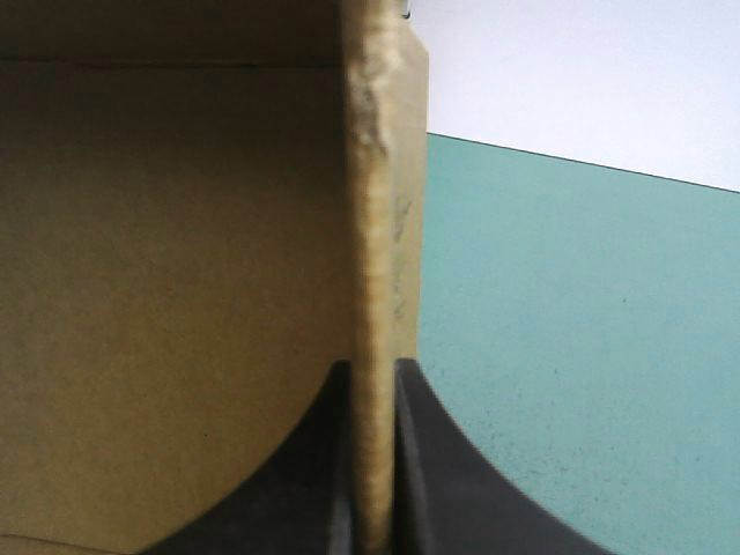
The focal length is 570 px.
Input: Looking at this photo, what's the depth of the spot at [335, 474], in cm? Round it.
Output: 8
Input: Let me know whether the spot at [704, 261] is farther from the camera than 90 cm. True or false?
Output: False
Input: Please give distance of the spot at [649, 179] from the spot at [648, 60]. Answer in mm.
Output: 117
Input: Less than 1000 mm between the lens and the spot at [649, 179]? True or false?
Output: True
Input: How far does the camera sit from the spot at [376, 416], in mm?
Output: 86
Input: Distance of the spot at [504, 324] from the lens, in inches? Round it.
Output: 18
